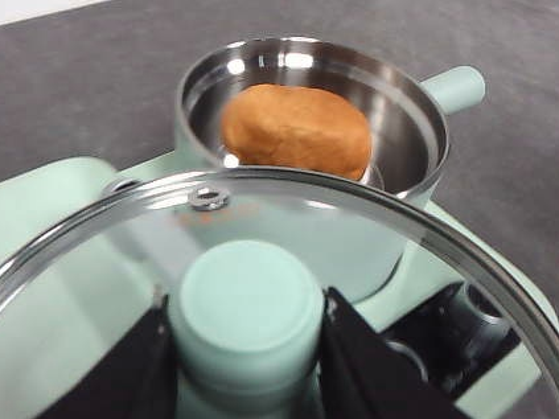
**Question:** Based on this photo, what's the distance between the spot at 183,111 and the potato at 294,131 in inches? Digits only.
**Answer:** 2.6

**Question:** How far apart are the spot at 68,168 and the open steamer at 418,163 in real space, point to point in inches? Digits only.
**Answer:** 8.4

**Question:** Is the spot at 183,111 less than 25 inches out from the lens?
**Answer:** Yep.

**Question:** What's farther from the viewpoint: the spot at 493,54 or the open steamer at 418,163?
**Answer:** spot at 493,54

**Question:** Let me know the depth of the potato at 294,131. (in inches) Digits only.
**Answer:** 13.8

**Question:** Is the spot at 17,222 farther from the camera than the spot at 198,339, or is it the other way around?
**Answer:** spot at 17,222

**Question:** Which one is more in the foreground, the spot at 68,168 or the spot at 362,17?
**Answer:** spot at 68,168

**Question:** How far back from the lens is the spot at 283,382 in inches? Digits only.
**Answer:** 4.3

